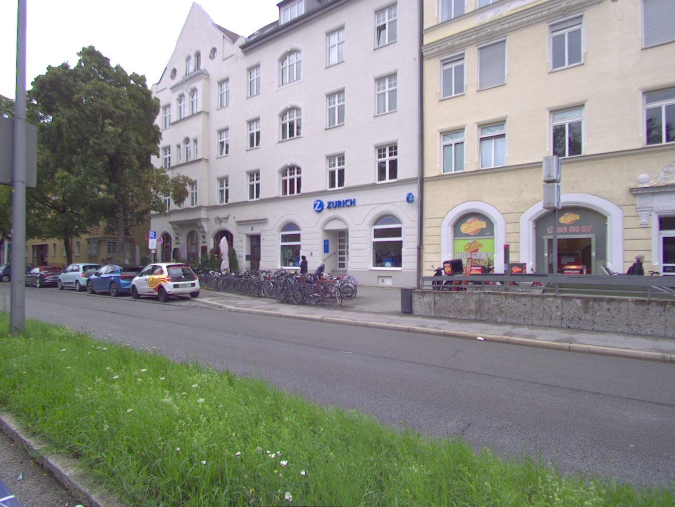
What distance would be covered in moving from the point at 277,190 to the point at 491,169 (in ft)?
43.5

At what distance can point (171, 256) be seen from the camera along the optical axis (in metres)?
34.0

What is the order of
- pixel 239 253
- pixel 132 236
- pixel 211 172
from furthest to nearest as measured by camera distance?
pixel 132 236
pixel 211 172
pixel 239 253

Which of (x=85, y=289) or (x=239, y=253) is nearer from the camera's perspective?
(x=85, y=289)

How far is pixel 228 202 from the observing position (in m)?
33.3

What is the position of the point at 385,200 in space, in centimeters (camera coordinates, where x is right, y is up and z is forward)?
(244, 263, 2199)

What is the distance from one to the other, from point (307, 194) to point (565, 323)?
17731 millimetres

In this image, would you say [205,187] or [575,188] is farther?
[205,187]

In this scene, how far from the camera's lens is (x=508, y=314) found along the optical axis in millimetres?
10313

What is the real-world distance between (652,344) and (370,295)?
1148 centimetres

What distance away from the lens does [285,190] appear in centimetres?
2734

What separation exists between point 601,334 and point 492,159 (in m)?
11.7

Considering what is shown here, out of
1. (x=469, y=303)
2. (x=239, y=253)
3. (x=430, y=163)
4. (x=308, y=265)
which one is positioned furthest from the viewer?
(x=239, y=253)

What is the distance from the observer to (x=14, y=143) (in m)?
6.15

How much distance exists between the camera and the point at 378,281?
871 inches

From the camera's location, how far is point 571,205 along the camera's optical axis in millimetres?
17095

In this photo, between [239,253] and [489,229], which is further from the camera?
[239,253]

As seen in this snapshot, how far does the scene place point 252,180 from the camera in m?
28.7

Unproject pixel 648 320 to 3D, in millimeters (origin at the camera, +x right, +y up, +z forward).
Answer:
(6077, -1282, 8759)

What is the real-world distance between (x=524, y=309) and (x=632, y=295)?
203 cm

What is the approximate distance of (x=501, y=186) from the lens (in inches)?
733

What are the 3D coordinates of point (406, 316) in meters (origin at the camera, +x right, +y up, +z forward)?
(1.87, -1.68, 11.78)

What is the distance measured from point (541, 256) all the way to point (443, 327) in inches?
395
